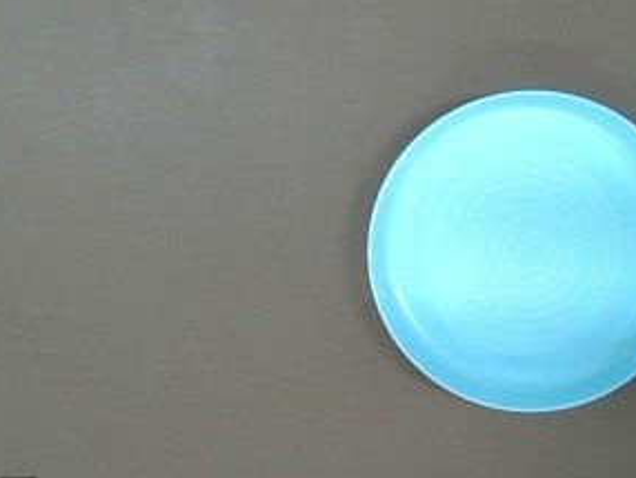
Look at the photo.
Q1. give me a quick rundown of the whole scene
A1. A round, light blue plate sits on a plain grey-brown surface, on the right side of the view and cut off by the right edge. The plate is empty and has faint concentric rings in its middle. The rest of the surface is mostly bare.

Q2. Please tell me the depth of the blue plate at pixel 530,250 as seen from the camera. Answer in cm. Answer in a sentence.
A2. That's 50.3 centimeters.

Q3. How far from the camera would you say the surface at 494,163 is? Answer in cm. Tell me briefly.
A3. Somewhere near 49.9 centimeters.

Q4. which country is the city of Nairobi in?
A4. Kenya

Q5. Tell me the distance from the camera to the surface at 56,359. Answer in cm. Answer in a sentence.
A5. The depth is 55.2 centimeters.

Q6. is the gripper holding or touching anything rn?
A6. Nothing visible; no gripper in view

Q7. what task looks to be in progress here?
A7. Unclear; no action visible

